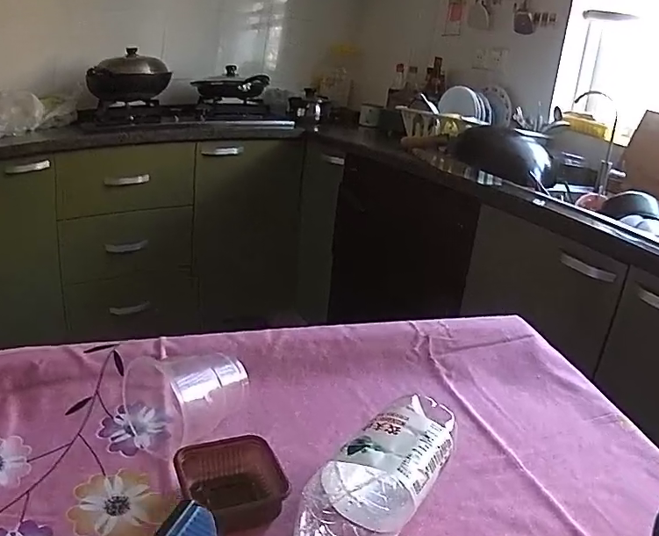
Query: What's the depth to pixel (368, 387)?
a: 0.24 meters b: 0.49 meters c: 0.11 meters
Result: b
Query: Estimate how far from the lens pixel (354, 36) is.
a: 0.66 meters b: 2.37 meters c: 1.25 meters
Result: b
Query: Estimate the camera's range to pixel (134, 488).
a: 0.34 meters b: 0.19 meters c: 0.62 meters
Result: a
Query: How far off is pixel (372, 38) from whoever took this picture?
a: 4.78 meters b: 10.09 meters c: 1.07 meters d: 2.26 meters
Result: d
Query: Depth to pixel (642, 208), please.
a: 1.06 meters b: 0.52 meters c: 0.26 meters
Result: a
